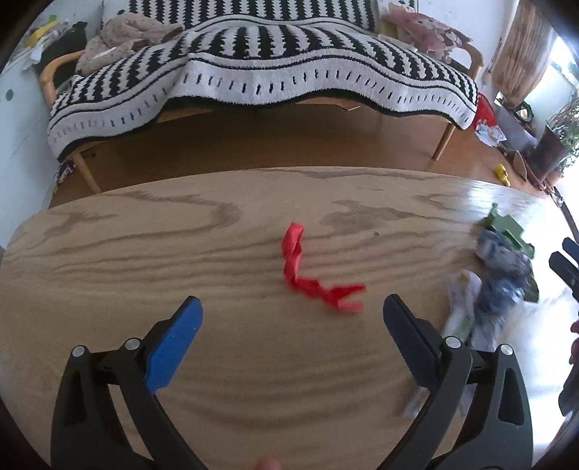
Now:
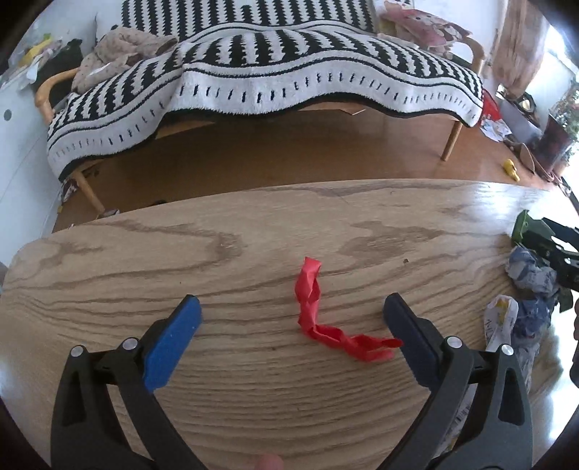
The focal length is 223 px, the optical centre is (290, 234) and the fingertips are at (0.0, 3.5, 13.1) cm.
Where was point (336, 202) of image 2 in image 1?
[320, 183]
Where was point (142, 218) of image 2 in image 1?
[152, 190]
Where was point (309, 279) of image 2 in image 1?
[293, 239]
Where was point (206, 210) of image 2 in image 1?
[209, 184]
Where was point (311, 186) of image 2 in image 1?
[299, 169]
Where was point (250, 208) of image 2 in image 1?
[247, 184]
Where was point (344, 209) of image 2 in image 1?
[326, 189]
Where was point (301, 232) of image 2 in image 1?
[290, 205]
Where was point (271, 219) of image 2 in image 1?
[265, 194]
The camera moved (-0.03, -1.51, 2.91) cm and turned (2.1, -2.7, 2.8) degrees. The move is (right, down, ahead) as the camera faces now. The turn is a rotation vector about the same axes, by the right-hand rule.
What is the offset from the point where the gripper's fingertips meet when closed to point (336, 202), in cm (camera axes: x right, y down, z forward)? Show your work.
Match in image 1: (320, 183)
Lens distortion: too large to triangulate
Depth by eye ≈ 15.4 cm
Right of the camera = (x − centre x) × depth ÷ focal length = (336 − 290) × 15.4 ÷ 223 = 3.2 cm
Down from the camera = (y − centre y) × depth ÷ focal length = (202 − 234) × 15.4 ÷ 223 = -2.2 cm
Offset = (right, down, depth) − fingertips = (3.2, -2.2, 15.4) − (0.0, 3.5, 13.1) = (3.2, -5.7, 2.3) cm
Between the fingers? no
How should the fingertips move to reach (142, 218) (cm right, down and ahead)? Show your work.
Match in image 1: (152, 190)
Lens distortion: noticeable, but triangulation still works here
Without the rotation = (152, 190) rotated by (-2.1, 2.7, -2.8) degrees = (165, 206)
Disparity in x = 165 − 142 = 23 px
Pixels from centre = 165 − 290 = -125 px
Depth = (focal length × move right − pixels from centre × move ahead) ÷ disparity = (223 × (-0.03) − (-125) × 2.91) ÷ 23 = (-6.69 − (-363.75)) ÷ 23 = 357.06 ÷ 23 = 15.5 cm
Right of the camera ≈ -12.3 cm
Down from the camera ≈ -1.3 cm
Offset = (right, down, depth) − fingertips = (-12.3, -1.3, 15.5) − (0.0, 3.5, 13.1) = (-12.3, -4.8, 2.4) cm
Between the fingers? no
